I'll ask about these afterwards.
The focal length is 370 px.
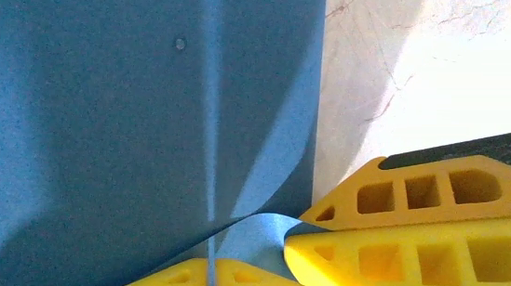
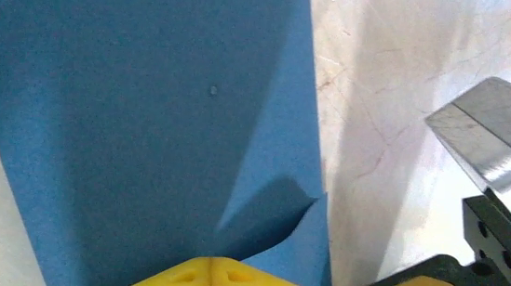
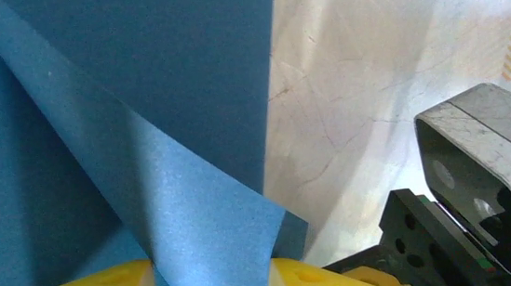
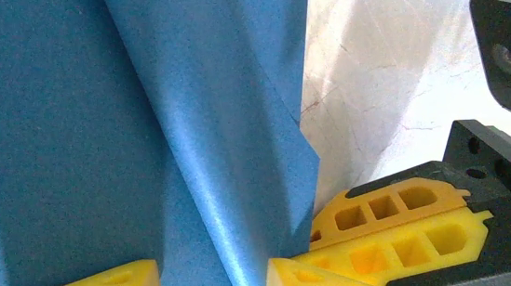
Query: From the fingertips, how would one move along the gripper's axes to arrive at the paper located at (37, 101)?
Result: 32 mm to the left, 50 mm up, 6 mm back
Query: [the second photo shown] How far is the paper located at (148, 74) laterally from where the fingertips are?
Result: 15 mm to the left
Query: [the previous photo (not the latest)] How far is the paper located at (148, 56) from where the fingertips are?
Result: 58 mm
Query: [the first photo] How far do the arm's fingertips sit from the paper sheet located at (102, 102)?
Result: 53 mm
